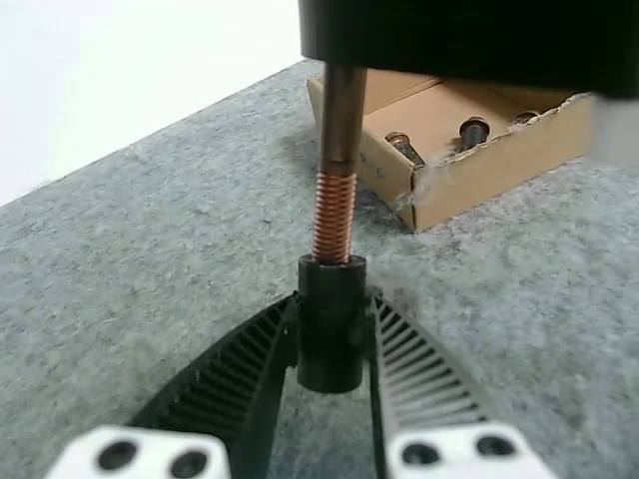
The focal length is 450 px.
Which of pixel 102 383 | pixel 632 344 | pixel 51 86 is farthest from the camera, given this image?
pixel 51 86

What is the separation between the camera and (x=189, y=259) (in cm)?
30.3

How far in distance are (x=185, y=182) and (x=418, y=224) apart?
0.673 feet

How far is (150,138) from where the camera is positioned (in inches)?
17.56

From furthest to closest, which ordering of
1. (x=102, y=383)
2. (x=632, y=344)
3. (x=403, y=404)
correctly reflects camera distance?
(x=102, y=383) > (x=632, y=344) > (x=403, y=404)

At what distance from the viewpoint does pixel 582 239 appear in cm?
25.0

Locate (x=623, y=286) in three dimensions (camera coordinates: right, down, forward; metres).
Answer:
(0.151, 0.023, 0.224)

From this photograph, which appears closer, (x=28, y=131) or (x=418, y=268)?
(x=418, y=268)

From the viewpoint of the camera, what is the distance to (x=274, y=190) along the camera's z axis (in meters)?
0.343

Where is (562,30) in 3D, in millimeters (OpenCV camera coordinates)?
(32, -28, 60)

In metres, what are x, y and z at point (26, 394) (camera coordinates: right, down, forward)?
(-0.162, 0.085, 0.249)

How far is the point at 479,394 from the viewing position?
89 millimetres

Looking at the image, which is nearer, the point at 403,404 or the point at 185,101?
the point at 403,404

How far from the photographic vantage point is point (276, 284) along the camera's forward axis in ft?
0.886

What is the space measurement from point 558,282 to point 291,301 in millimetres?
165

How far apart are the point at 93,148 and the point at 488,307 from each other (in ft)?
1.259

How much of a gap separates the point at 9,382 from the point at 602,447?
0.981 ft

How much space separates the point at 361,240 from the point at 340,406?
4.26 inches

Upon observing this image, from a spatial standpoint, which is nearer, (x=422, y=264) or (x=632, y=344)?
(x=632, y=344)

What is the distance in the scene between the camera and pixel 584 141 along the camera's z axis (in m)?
0.294

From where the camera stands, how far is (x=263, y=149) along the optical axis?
390 mm

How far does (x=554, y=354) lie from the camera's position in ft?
0.674

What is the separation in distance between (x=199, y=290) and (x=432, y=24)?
0.239 metres
